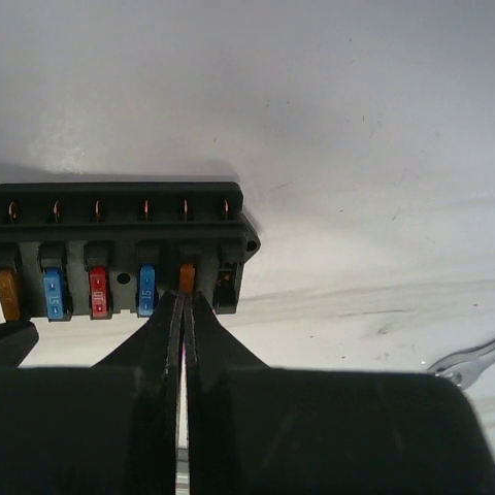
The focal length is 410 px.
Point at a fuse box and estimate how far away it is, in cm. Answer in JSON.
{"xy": [97, 250], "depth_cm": 14.1}
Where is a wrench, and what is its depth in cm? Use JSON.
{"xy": [461, 366], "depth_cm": 24.4}
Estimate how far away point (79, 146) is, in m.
0.144
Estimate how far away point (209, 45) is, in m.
0.130
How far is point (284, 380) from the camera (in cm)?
3.3
